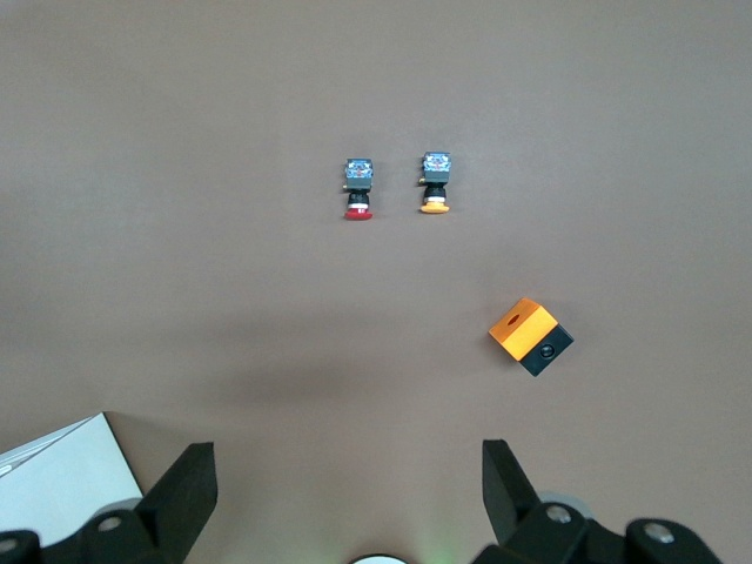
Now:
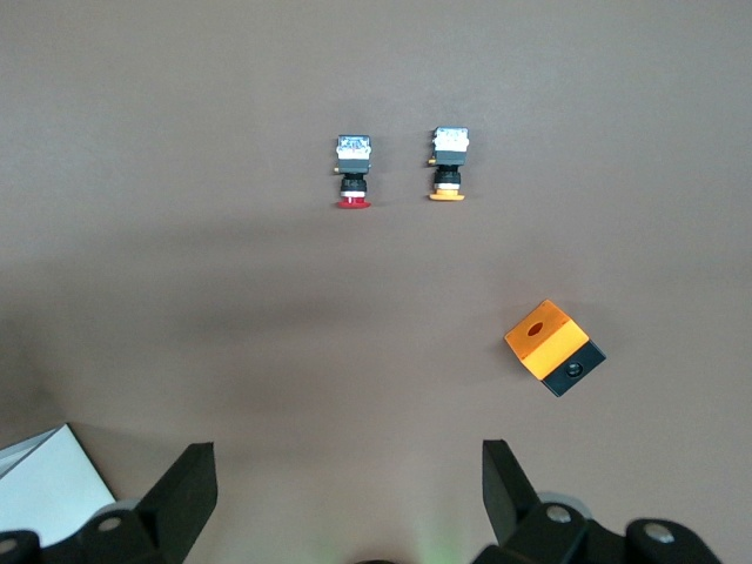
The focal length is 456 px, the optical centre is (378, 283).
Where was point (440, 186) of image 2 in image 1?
[429, 199]
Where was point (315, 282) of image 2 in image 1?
[325, 283]
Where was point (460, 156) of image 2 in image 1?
[444, 175]
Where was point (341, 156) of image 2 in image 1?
[348, 176]
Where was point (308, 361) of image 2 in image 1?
[318, 354]
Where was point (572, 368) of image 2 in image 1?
[545, 350]
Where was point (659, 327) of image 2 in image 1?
[624, 322]
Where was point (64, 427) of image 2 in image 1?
[99, 415]
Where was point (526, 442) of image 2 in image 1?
[514, 432]
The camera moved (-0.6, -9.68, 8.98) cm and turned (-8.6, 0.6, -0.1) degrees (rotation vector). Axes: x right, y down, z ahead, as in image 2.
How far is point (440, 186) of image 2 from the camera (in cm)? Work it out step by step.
In image 1: (429, 199)
Lens distortion: small
With the camera's turn undone = (429, 199) rotated by (8.6, -0.6, 0.1) degrees = (426, 126)
Disparity in y = 126 - 186 = -60 px
Pixels from centre = 126 - 283 = -157 px
Depth = (focal length * move down - pixels from centre * move ahead) / disparity = (456 * (-9.68) - (-157) * 8.98) / (-60) = (-4414.08 - (-1409.86)) / (-60) = -3004.22 / (-60) = 50.1 cm
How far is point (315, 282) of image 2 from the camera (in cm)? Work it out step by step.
In image 1: (325, 283)
Lens distortion: small
With the camera's turn undone = (325, 283) rotated by (8.6, -0.6, 0.1) degrees = (320, 214)
Disparity in y = 214 - 282 = -68 px
Pixels from centre = 214 - 283 = -69 px
Depth = (focal length * move down - pixels from centre * move ahead) / disparity = (456 * (-9.68) - (-69) * 8.98) / (-68) = (-4414.08 - (-619.62)) / (-68) = -3794.46 / (-68) = 55.8 cm
